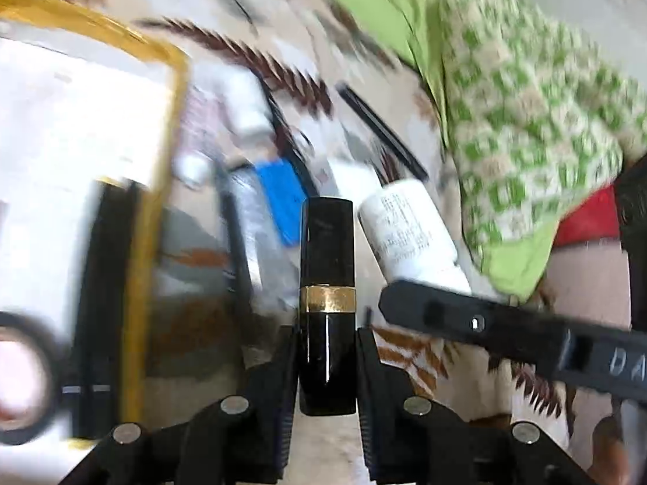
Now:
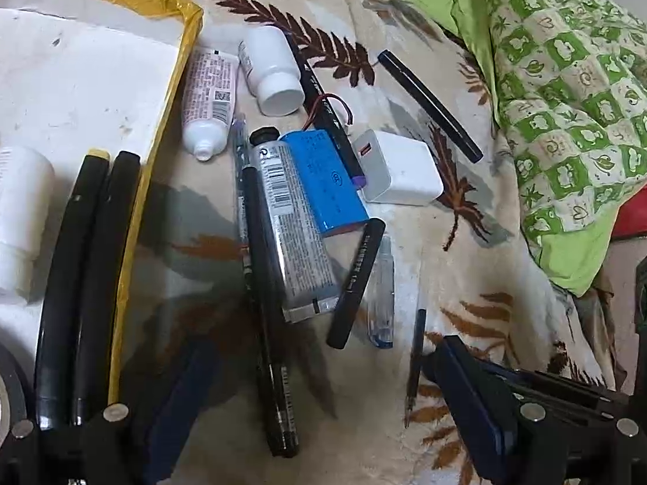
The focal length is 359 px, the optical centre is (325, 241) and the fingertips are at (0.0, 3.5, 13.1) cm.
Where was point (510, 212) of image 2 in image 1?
[453, 225]
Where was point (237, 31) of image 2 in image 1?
[214, 70]
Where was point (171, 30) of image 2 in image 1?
[161, 72]
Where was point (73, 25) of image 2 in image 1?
[75, 62]
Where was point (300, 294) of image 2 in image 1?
[270, 294]
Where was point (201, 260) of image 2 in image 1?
[191, 267]
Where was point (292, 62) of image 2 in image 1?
[262, 102]
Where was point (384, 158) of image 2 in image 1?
[338, 185]
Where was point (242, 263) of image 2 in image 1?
[223, 270]
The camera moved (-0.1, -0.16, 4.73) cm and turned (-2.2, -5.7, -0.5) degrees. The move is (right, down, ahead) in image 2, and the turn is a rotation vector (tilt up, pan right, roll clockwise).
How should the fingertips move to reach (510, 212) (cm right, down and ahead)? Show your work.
Match in image 1: (453, 225)
Lens distortion: too large to triangulate
Estimated depth ≈ 29.8 cm
Right of the camera ≈ 16.9 cm
Down from the camera ≈ -2.7 cm
From the fingertips = (right, down, depth) - fingertips = (16.9, -2.7, 29.8) - (0.0, 3.5, 13.1) = (16.9, -6.2, 16.7) cm
Between the fingers? no
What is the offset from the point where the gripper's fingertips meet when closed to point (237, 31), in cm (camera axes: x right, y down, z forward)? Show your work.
Match in image 1: (214, 70)
Lens distortion: too large to triangulate
Estimated depth ≈ 23.4 cm
Right of the camera ≈ -6.8 cm
Down from the camera ≈ -16.1 cm
From the fingertips = (right, down, depth) - fingertips = (-6.8, -16.1, 23.4) - (0.0, 3.5, 13.1) = (-6.8, -19.6, 10.3) cm
Between the fingers? no
